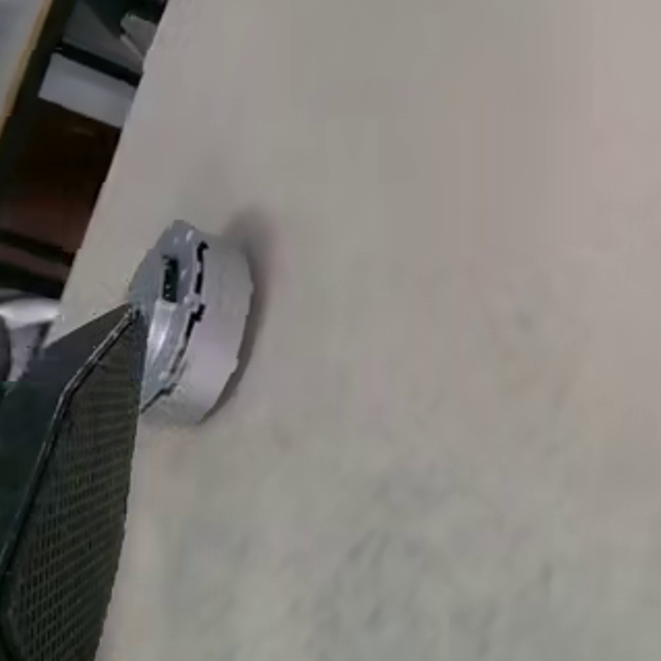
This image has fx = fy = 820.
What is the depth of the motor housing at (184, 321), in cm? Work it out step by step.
True size ≈ 8.0 cm
Endpoints: (163, 421), (204, 233)
Apparent size = √((204 - 163)² + (421 - 233)²) = 192 px
Depth = focal length × true size / apparent size = 820 × 8.0 / 192 = 34.2 cm
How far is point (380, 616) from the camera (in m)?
0.215
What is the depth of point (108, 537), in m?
0.085
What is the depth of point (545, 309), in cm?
20.4
